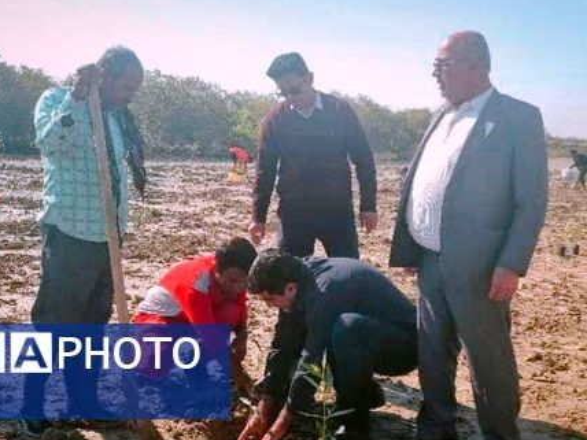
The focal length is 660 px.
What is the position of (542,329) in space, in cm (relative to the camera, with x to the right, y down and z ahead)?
(202, 89, 549)

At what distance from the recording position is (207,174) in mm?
19389

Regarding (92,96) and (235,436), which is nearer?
(92,96)

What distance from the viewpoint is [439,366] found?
312 cm

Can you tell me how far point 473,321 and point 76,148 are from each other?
1973mm

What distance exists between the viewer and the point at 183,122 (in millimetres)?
29432

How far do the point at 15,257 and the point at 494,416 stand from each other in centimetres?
566

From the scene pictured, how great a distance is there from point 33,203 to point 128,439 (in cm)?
872

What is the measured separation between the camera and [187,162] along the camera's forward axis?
23.8 m

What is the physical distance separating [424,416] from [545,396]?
123cm

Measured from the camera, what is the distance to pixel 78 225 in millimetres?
3071

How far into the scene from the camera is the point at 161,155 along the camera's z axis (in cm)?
2608

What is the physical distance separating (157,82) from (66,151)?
27533 mm

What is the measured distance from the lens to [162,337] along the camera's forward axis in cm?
369

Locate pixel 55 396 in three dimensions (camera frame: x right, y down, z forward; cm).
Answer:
(-135, 100, 365)

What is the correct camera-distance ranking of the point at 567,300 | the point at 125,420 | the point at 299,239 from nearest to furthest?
1. the point at 125,420
2. the point at 299,239
3. the point at 567,300

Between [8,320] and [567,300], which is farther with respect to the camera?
[567,300]

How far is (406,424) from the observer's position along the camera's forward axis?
11.9 feet

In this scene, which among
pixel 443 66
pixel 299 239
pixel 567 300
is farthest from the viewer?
pixel 567 300

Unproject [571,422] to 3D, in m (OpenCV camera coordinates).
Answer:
(1.52, 1.11, 3.71)

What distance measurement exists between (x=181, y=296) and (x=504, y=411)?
171cm

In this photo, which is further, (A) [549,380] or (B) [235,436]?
(A) [549,380]

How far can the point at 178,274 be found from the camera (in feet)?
11.9
